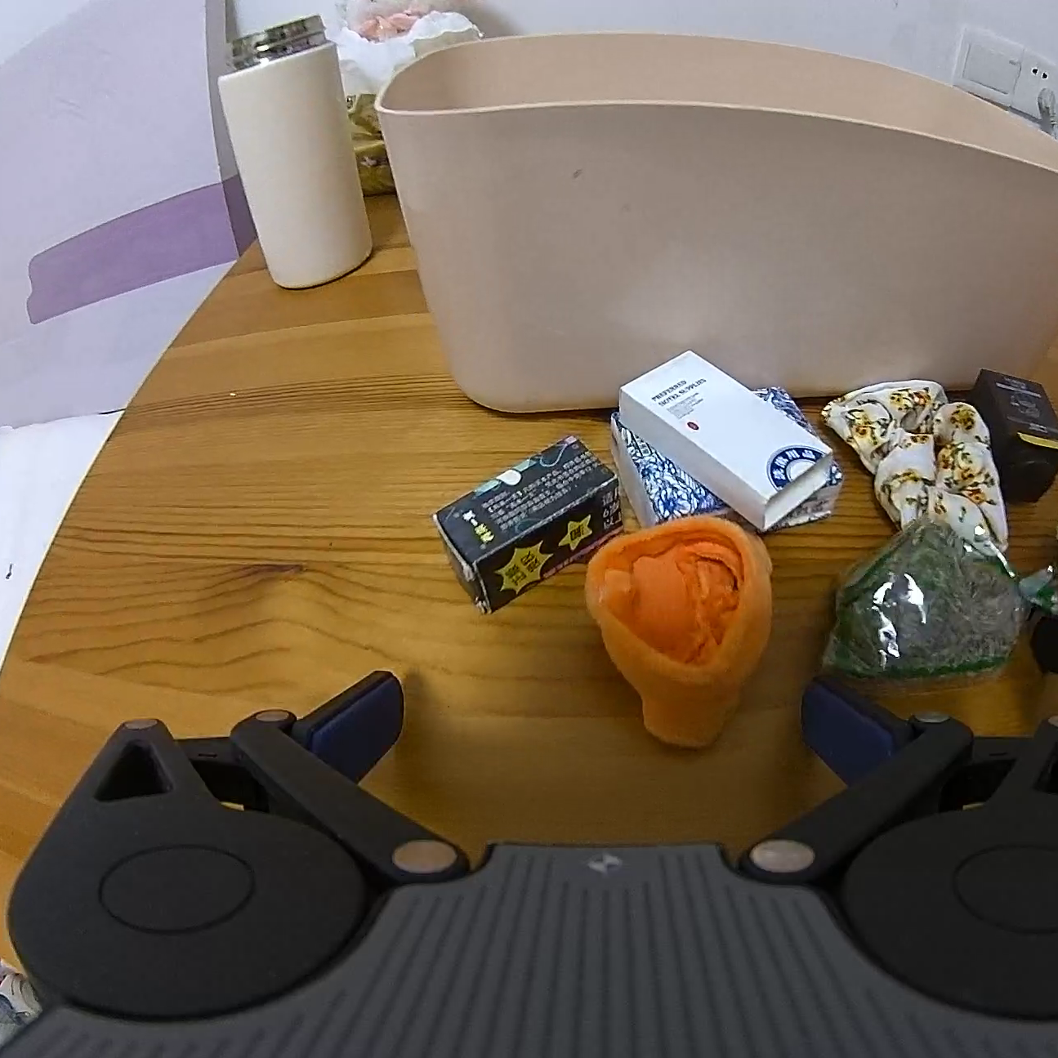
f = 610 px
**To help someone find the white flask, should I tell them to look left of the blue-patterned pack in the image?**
yes

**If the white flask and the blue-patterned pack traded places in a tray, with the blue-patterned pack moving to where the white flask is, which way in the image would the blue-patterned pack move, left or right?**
left

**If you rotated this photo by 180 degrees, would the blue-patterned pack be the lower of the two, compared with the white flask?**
no

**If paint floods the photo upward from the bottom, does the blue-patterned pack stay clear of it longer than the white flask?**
no

